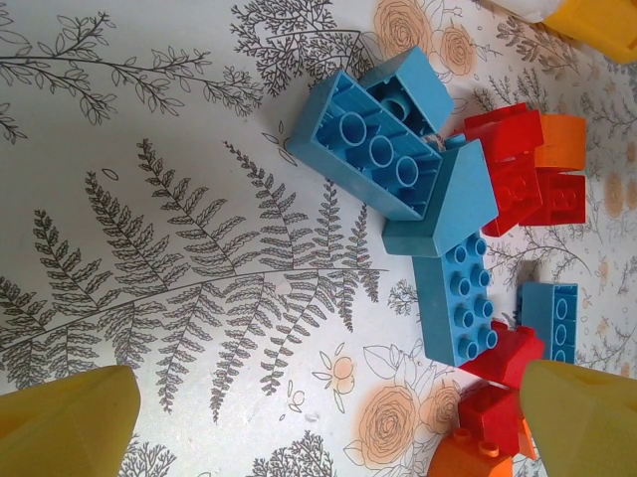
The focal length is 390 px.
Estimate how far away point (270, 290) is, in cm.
15.5
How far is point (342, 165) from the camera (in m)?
0.146
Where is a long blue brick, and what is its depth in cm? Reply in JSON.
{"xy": [458, 299], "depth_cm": 18.9}
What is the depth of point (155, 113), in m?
0.131
